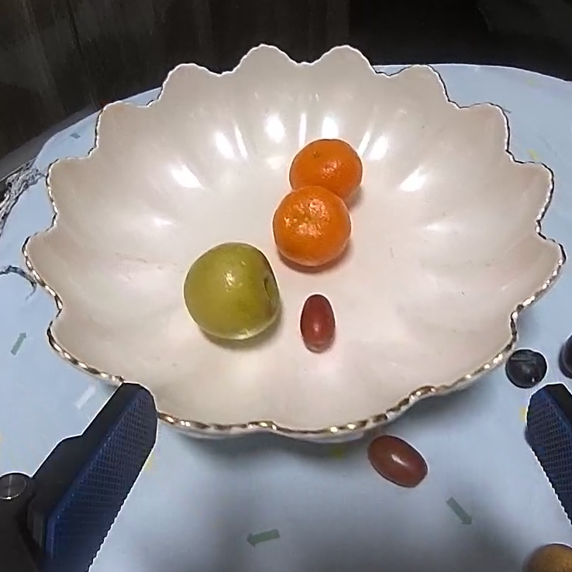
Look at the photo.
If the green fruit near (232, 291) were mistakenly moved to exactly where the blueberry is, would it shift to the right or left? -> Right
Which side of the blueberry, left or right as the camera sees it, would you poke so that it slides closer to the green fruit near (232, 291)? -> Right
For the slowest grab of the white scalloped bowl near (447, 209), should the gripper parked at the right or left edge of the picture be used? -> Left
Sorting detections by x ascending, would the white scalloped bowl near (447, 209) come before or after an object sitting exactly at the image centre? -> After
